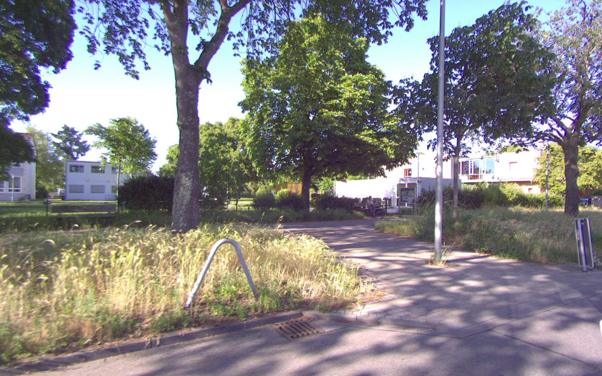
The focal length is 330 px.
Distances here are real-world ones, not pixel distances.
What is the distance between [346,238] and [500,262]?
386cm

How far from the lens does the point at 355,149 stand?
19883 mm

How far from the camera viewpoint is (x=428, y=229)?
32.8 ft

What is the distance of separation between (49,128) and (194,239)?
8760cm

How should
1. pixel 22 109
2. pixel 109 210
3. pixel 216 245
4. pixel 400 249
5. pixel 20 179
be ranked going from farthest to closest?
pixel 20 179 > pixel 22 109 > pixel 109 210 > pixel 400 249 > pixel 216 245

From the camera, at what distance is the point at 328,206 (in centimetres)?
1911

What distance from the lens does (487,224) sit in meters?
9.57

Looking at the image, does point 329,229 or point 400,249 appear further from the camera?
point 329,229

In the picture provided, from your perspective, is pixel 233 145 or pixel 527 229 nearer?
pixel 527 229

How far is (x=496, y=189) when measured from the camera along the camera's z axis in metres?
27.5

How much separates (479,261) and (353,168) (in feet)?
45.8

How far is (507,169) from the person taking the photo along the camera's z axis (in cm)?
4728

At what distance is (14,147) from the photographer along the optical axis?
10786 millimetres

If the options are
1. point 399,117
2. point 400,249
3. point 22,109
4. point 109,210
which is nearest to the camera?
point 400,249

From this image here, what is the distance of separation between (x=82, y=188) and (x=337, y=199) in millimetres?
52720

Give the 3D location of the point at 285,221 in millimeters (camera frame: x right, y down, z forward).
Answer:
(-717, 1429, 14686)

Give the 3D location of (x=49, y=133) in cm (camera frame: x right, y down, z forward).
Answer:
(-5515, -1143, 7143)

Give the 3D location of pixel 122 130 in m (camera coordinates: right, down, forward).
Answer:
(-9.97, -3.10, 18.22)

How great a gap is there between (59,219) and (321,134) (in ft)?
38.9

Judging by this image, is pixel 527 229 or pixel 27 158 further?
pixel 27 158

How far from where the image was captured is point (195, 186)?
6535mm

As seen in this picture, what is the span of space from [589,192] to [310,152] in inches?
1483

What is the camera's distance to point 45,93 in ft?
43.6
